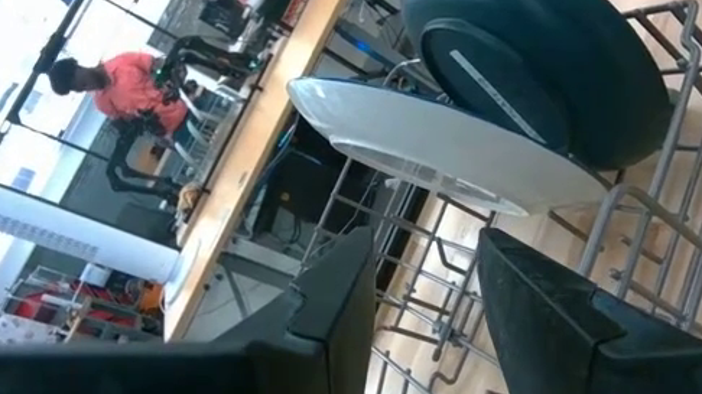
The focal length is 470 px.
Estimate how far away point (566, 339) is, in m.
0.065
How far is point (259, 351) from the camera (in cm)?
3.7
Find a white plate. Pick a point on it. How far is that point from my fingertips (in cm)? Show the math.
Where the fingertips would meet: pixel (428, 247), depth ≈ 11.0 cm
White plate: pixel (405, 133), depth ≈ 22.5 cm
Forward = object depth − fingertip depth = 22.5 − 11.0 = 11.5 cm
Right of the fingertips ≈ -0.1 cm
Down from the fingertips ≈ -3.4 cm
Distance = √(forward² + right² + down²) = √(11.5² + (-0.1)² + (-3.4)²) = 12.0 cm
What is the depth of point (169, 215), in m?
2.880
